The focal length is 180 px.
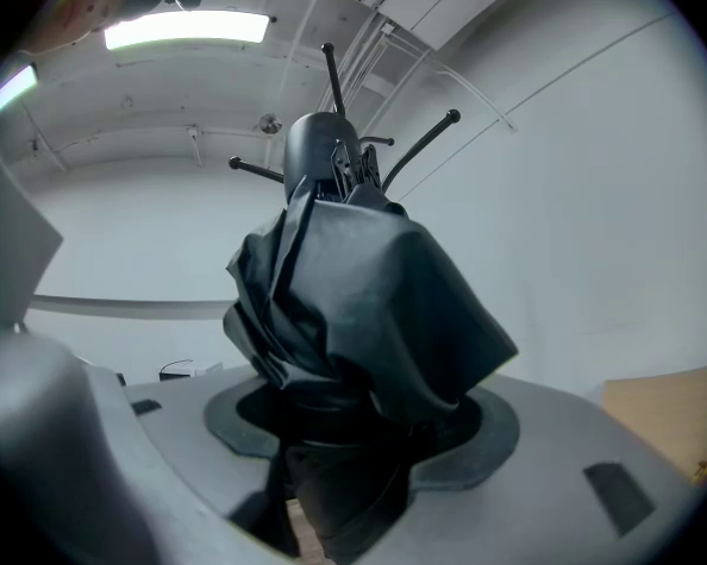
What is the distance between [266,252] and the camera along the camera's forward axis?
0.067 m

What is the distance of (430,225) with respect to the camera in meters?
1.121

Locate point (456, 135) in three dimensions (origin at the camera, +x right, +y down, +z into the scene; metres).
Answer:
(0.648, -0.934, 0.832)

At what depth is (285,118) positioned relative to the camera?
1.385 metres

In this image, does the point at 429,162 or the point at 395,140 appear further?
the point at 395,140

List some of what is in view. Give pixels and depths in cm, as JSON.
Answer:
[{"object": "folded black umbrella", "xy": [361, 295], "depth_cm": 5.2}]

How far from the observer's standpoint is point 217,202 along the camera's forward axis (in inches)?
56.88

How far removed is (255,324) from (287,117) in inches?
88.91

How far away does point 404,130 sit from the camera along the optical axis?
118.9 centimetres

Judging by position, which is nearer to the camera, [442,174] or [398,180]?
[442,174]

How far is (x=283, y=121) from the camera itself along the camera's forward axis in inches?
55.54

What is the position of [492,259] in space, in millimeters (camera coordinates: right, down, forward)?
(713, -111, 778)

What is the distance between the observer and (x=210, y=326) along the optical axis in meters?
1.281

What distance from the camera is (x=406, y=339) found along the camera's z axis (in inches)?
2.01

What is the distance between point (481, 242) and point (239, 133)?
2.150 metres

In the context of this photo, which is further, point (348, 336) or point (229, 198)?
point (229, 198)

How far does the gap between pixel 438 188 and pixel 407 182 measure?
1.043 ft

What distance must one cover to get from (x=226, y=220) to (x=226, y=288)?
2.160 feet
